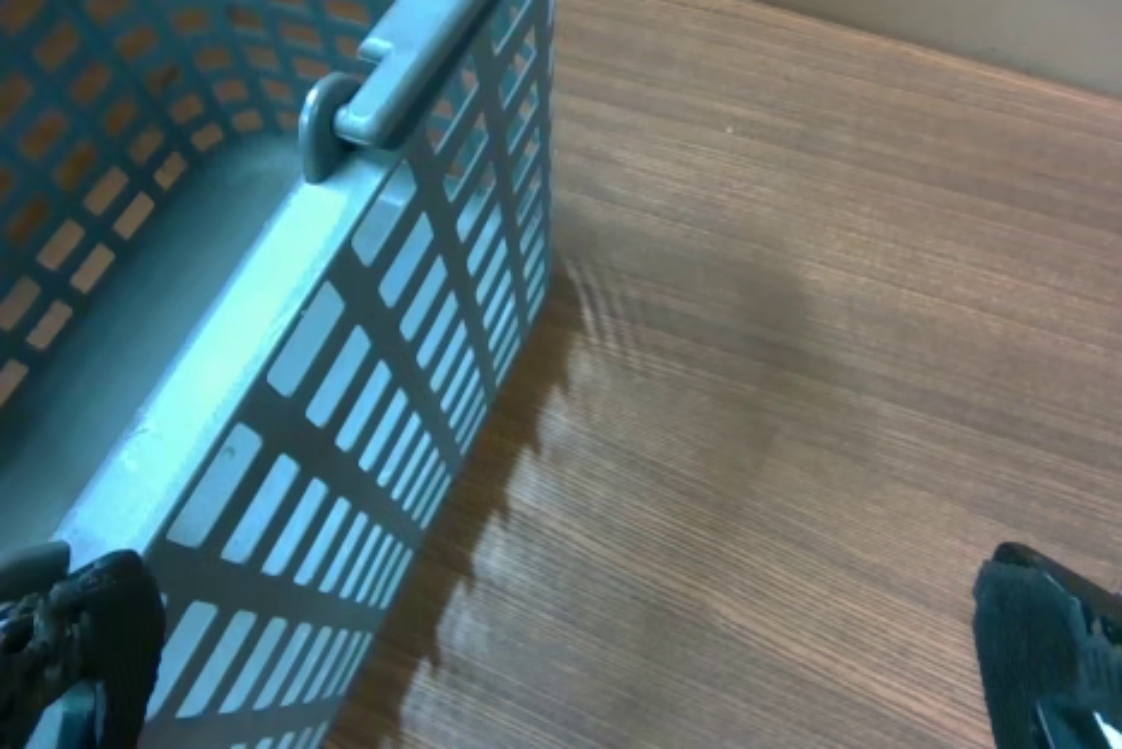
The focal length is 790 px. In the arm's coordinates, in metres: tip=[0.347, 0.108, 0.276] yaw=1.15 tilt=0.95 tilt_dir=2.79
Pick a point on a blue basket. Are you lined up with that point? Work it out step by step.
Blue basket: at (179, 191)
Going straight down, the gripper lands at: (629, 695)
Gap right in the picture ≈ -0.258 m
Gap up in the picture ≈ 0.265 m
Picture right, in the arm's axes = (cos(yaw), sin(yaw)) = (cos(1.15), sin(1.15)) = (0.408, 0.913)
Picture up, in the arm's axes = (-sin(yaw), cos(yaw)) = (-0.913, 0.408)
Move = gap right × picture right + gap up × picture up = -0.258 × (0.408, 0.913) + 0.265 × (-0.913, 0.408) = (-0.347, -0.127) m
Target = tip + move = (0.347, 0.108) + (-0.347, -0.127) = (0.000, -0.019) m
Length of the move = √((-0.347)² + (-0.127)²) = 0.370 m
Lined up (within 0.02 m)? 0.370 ≥ 0.02, so no
